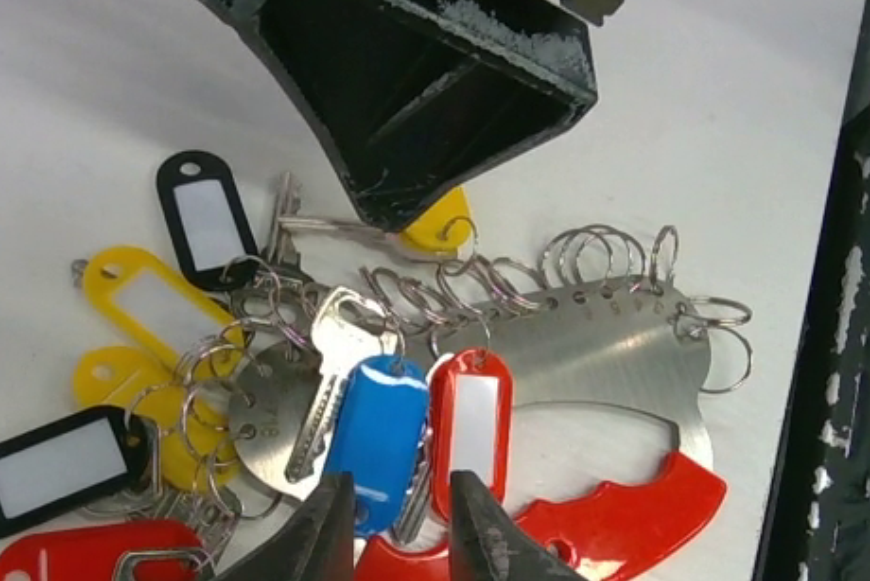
Turning the picture a quarter turn clockwise, is the red tag near (471, 383) then below or above the yellow tag near (140, 296)?
(A) below (B) above
(A) below

If the wrist rolled 180 degrees so the camera is upside down, would the stamped key near (343, 343) show up to the right or left of the yellow tag near (140, 296)?
(A) left (B) right
(A) left

